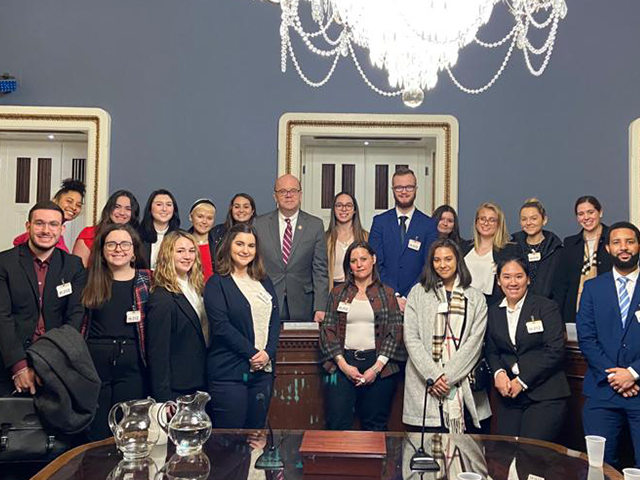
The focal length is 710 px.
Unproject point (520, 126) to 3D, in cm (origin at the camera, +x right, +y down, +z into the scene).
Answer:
(170, -96, 603)

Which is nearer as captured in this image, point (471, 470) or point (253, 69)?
point (471, 470)

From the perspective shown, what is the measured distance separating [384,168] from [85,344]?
3911 millimetres

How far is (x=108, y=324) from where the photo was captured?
3319 millimetres

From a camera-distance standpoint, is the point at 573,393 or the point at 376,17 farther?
the point at 573,393

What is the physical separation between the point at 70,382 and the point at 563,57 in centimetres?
485

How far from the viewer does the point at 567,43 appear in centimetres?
603

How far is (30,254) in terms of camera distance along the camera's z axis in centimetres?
330

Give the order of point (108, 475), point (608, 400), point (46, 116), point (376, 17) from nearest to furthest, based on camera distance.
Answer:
point (108, 475), point (376, 17), point (608, 400), point (46, 116)

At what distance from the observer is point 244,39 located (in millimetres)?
6073

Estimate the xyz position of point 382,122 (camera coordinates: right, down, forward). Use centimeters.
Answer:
(53, -100, 602)

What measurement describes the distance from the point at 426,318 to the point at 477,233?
3.69ft

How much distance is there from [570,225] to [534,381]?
2.88 metres

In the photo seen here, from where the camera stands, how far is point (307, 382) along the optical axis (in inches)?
154

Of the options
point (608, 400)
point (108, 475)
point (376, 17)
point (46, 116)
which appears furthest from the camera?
point (46, 116)

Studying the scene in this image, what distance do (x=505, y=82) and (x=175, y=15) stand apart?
287cm

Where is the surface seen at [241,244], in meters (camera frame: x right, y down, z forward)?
(-0.40, 0.02, 3.59)

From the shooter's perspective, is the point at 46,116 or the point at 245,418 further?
the point at 46,116

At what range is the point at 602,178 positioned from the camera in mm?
5999

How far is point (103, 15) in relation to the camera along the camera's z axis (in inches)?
239

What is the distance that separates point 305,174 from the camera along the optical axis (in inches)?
255

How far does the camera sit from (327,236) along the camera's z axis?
484cm

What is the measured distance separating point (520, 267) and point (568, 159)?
2.79 metres
